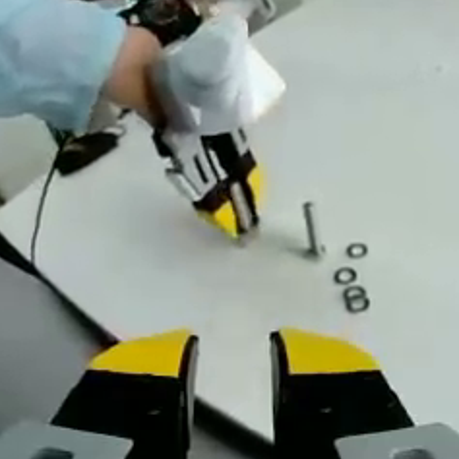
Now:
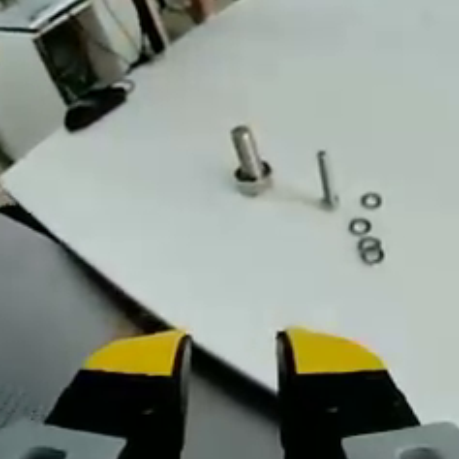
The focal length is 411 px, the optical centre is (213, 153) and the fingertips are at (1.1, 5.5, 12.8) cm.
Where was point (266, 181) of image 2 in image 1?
[253, 231]
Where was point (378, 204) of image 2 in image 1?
[364, 253]
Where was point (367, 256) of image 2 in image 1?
[352, 304]
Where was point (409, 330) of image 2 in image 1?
[395, 374]
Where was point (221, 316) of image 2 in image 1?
[215, 368]
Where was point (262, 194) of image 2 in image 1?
[249, 244]
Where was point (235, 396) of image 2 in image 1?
[231, 444]
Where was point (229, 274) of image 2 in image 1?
[218, 323]
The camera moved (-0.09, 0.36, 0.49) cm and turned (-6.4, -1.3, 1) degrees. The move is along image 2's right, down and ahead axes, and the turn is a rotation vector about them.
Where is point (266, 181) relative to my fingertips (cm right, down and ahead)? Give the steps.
In image 1: (253, 231)
Lens distortion: small
Corrected for the turn = (253, 231) rotated by (6.4, 1.3, -1) degrees = (263, 184)
Disparity in x = 263 - 266 = -3 px, too small to triangulate
Estimated depth ≈ 39.1 cm
Right of the camera = (x - centre x) × depth / focal length = (266 - 213) × 39.1 / 411 = 5.0 cm
Down from the camera = (y - centre y) × depth / focal length = (181 - 153) × 39.1 / 411 = 2.7 cm
From the fingertips = (right, down, depth) - fingertips = (5.0, 2.7, 39.1) - (1.1, 5.5, 12.8) = (3.9, -2.8, 26.3) cm
Between the fingers? no
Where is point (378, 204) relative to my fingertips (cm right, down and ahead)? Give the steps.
In image 1: (364, 253)
Lens distortion: too large to triangulate
Estimated depth ≈ 33.4 cm
Right of the camera ≈ 14.3 cm
Down from the camera ≈ 4.5 cm
From the fingertips = (right, down, depth) - fingertips = (14.3, 4.5, 33.4) - (1.1, 5.5, 12.8) = (13.2, -1.0, 20.6) cm
Between the fingers? no
